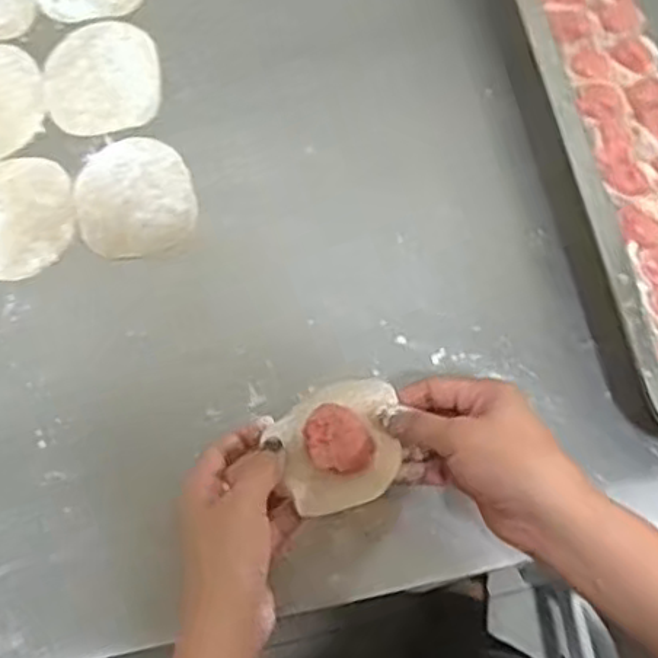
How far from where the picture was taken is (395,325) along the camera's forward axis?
55.4cm

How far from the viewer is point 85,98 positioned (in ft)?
1.911

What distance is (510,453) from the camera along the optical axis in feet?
1.359

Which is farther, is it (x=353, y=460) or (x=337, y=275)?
(x=337, y=275)

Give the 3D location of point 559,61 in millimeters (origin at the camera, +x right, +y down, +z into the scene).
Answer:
(144, -167, 572)

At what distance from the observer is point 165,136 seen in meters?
0.587

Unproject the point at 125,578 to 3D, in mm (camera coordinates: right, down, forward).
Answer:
(-120, 148, 483)

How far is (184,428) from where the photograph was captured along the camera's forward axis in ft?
1.699

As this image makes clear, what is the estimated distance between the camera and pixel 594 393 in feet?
1.824

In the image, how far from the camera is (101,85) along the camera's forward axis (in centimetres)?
58.7

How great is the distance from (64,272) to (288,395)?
16.5 cm

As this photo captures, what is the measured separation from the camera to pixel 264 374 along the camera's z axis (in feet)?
1.751

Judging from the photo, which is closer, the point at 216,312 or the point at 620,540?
the point at 620,540

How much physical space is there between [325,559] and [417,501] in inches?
2.55

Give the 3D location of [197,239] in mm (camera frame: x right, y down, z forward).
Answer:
(-87, -57, 557)

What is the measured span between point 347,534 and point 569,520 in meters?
0.143

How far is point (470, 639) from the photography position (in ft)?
4.147

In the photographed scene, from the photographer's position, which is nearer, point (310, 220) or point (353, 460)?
point (353, 460)

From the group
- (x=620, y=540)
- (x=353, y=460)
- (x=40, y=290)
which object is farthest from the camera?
(x=40, y=290)

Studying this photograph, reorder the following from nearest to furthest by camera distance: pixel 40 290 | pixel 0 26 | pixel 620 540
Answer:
1. pixel 620 540
2. pixel 40 290
3. pixel 0 26

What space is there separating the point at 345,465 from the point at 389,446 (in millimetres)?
28

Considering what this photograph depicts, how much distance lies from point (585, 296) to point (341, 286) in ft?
0.518

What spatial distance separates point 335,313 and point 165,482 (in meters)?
0.152
